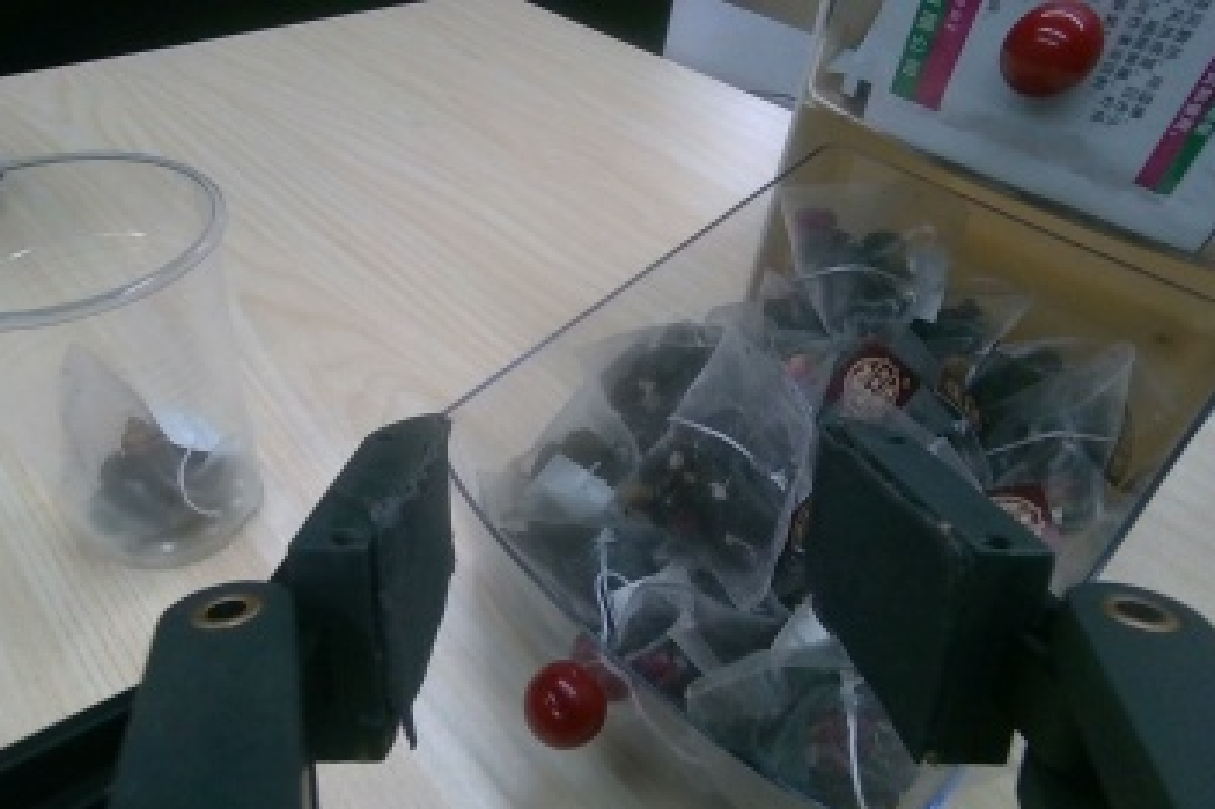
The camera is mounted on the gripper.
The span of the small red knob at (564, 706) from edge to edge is 1.7 centimetres.
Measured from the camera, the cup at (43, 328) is 14.2 centimetres away.
